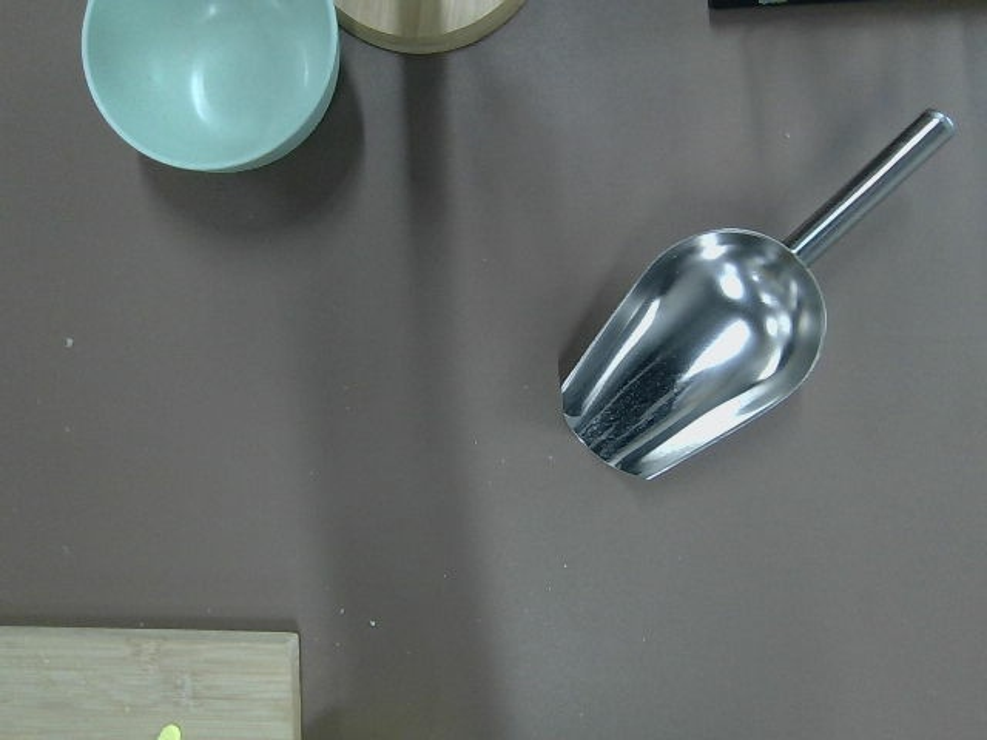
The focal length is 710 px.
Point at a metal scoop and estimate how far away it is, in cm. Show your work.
Location: (714, 338)
Edge pixels: (734, 229), (814, 362)
Apparent span = sqrt((814 - 734)^2 + (362 - 229)^2) = 155 px
Actual span: about 7.8 cm
Depth = focal length * actual span / apparent span = 710 * 7.8 / 155 = 35.7 cm
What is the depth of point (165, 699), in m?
0.406
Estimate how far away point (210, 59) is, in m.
0.402
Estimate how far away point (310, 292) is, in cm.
41.2
